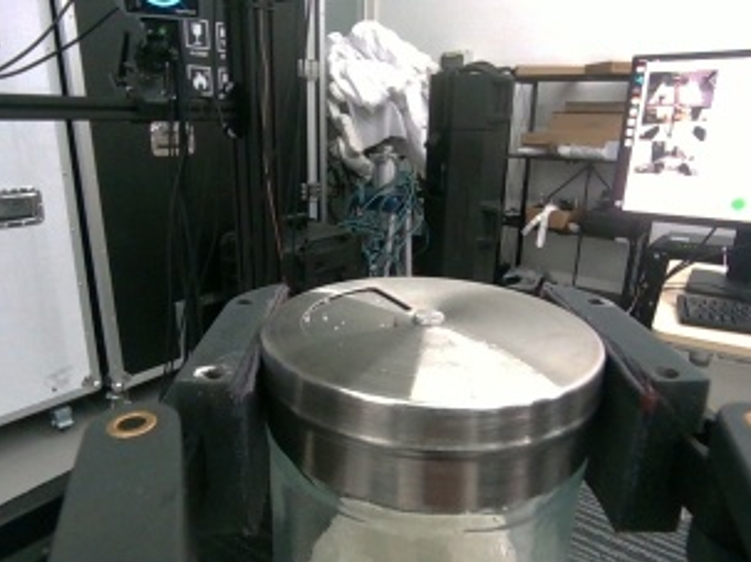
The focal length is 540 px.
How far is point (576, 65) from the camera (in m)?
2.54
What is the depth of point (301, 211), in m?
2.33
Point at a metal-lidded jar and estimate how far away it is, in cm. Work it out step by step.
Position in the image: (432, 375)
Opposite edges: (274, 436), (584, 433)
Apparent size = √((584 - 274)² + (436 - 433)²) = 310 px
Real size ≈ 4.3 cm
Distance from the camera = focal length · real size / apparent size = 540 · 4.3 / 310 = 7.5 cm
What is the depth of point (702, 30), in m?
2.33
